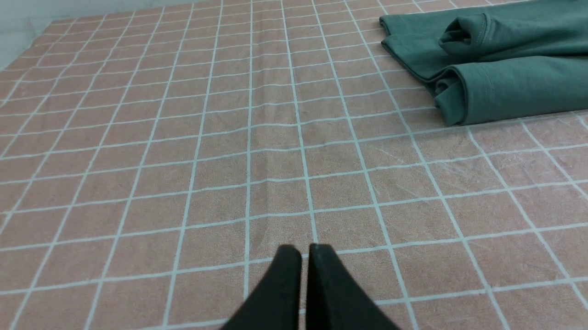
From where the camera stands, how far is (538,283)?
24.3 cm

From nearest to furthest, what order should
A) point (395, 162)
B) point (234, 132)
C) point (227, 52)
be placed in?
point (395, 162) < point (234, 132) < point (227, 52)

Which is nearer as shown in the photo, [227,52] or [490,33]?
[490,33]

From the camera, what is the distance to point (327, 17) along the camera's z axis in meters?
0.592

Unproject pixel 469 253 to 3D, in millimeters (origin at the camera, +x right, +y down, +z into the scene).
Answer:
(110, 53, 263)

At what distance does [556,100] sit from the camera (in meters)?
0.352

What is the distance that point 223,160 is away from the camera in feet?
1.177

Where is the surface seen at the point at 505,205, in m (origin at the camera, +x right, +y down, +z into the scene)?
(0.146, 0.024, 0.291)

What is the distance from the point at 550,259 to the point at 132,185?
30.7 cm

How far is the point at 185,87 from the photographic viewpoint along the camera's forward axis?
0.467 metres

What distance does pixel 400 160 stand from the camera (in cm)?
33.7

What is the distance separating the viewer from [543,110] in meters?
0.359

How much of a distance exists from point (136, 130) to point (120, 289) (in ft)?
0.615

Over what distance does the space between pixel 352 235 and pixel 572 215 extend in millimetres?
148

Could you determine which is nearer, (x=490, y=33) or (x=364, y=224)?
(x=364, y=224)

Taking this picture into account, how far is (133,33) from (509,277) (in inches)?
22.77

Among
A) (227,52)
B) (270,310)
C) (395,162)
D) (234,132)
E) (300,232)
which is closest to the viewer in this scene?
(270,310)

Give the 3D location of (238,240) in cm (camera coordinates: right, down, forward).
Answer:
(-4.0, 4.9, 28.8)

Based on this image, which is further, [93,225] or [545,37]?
[545,37]

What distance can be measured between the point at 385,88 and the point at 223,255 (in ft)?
0.812

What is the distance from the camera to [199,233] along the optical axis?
11.70 inches

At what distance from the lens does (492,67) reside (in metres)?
0.355

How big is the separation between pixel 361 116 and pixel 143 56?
31.7cm
